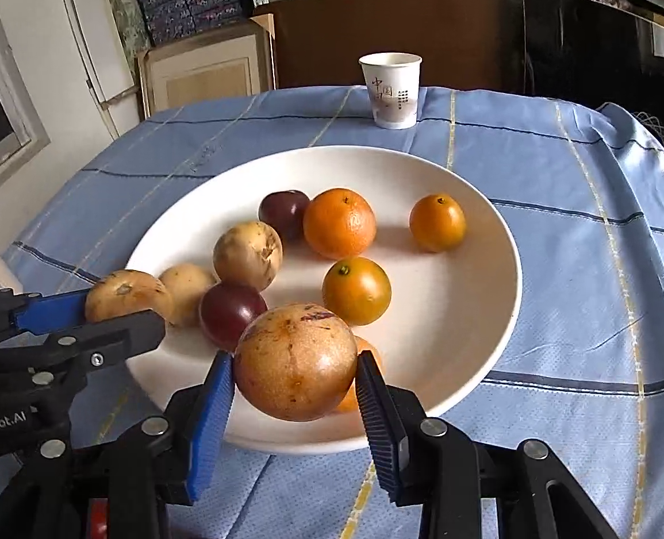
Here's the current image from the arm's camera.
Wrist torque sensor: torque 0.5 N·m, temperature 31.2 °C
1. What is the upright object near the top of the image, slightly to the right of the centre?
It is a white cup with printed markings.
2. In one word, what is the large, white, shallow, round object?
Plate
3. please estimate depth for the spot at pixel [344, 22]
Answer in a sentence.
The z-distance from the camera to the spot at pixel [344, 22] is 0.996 m.
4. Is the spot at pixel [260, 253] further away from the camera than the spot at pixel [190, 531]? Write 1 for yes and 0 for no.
1
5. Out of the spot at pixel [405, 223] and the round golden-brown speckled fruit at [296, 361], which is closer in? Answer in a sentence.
The spot at pixel [405, 223] and the round golden-brown speckled fruit at [296, 361] differ in depth, and the closer of them is the round golden-brown speckled fruit at [296, 361].
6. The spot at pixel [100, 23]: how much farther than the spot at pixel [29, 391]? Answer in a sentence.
The spot at pixel [100, 23] sits deeper in the scene than the spot at pixel [29, 391], by 0.911 m.
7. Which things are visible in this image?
The image shows a white plate, several orange, brown and dark purple round fruits, a printed cup, a blue cloth, a picture frame and black gripper jaws.
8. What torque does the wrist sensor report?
The wrist sensor reports a torque of 0.5 N·m.
